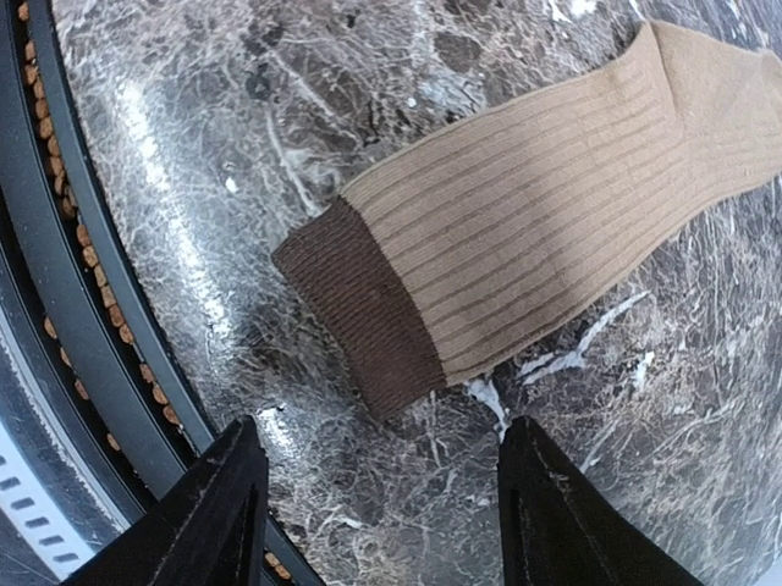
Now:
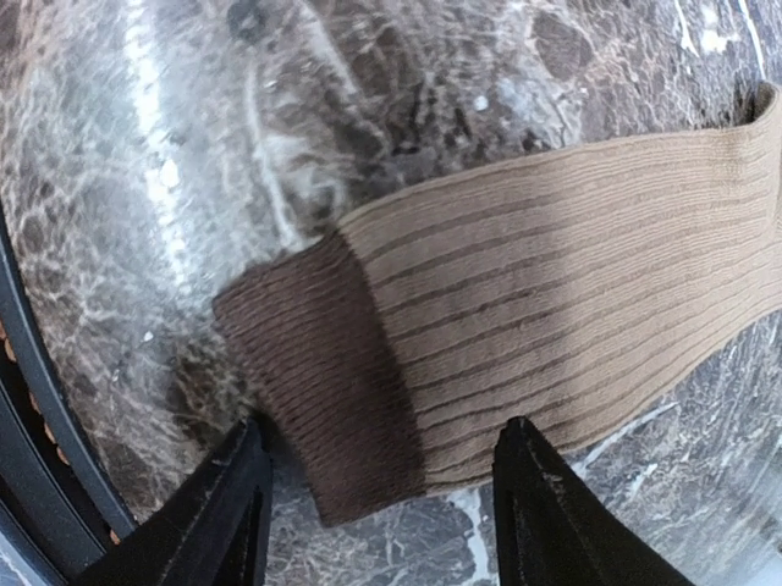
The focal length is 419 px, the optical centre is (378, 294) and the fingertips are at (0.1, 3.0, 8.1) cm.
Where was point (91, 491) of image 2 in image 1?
[192, 437]
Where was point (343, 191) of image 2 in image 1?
[339, 174]
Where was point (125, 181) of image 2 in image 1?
[202, 195]
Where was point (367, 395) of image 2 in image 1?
[382, 301]
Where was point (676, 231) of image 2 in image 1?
[585, 150]
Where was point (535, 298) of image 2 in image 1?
[483, 216]
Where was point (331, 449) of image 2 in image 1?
[365, 342]
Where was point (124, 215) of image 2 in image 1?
[205, 216]
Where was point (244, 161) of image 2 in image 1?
[275, 169]
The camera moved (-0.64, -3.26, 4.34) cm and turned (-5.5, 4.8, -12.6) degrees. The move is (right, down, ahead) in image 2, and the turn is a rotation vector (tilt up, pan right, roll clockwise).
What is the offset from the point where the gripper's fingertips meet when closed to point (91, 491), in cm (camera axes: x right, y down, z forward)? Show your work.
In image 1: (192, 437)
Lens distortion: too large to triangulate
Depth by eye ≈ 8.7 cm
Right of the camera ≈ -7.8 cm
Down from the camera ≈ 5.4 cm
From the fingertips = (right, down, depth) - fingertips = (-7.8, 5.4, 8.7) - (0.1, 3.0, 8.1) = (-7.9, 2.4, 0.6) cm
Between the fingers? no
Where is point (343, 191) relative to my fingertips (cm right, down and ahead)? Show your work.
In image 1: (339, 174)
Lens distortion: small
Without the rotation = (339, 174) rotated by (5.5, -4.8, 12.6) degrees = (335, 118)
Shift in y = 118 - 191 = -73 px
Pixels from centre = 118 - 294 = -176 px
Depth = (focal length * move down - pixels from centre * move ahead) / shift = (419 * (-3.26) - (-176) * 4.34) / (-73) = (-1365.94 - (-763.84)) / (-73) = -602.1 / (-73) = 8.2 cm
Right of the camera = (x - centre x) * depth / focal length = (343 - 378) * 8.2 / 419 = -0.7 cm
Down from the camera = (y - centre y) * depth / focal length = (191 - 294) * 8.2 / 419 = -2.0 cm
From the fingertips = (right, down, depth) - fingertips = (-0.7, -2.0, 8.2) - (0.1, 3.0, 8.1) = (-0.8, -5.0, 0.1) cm
Between the fingers? no
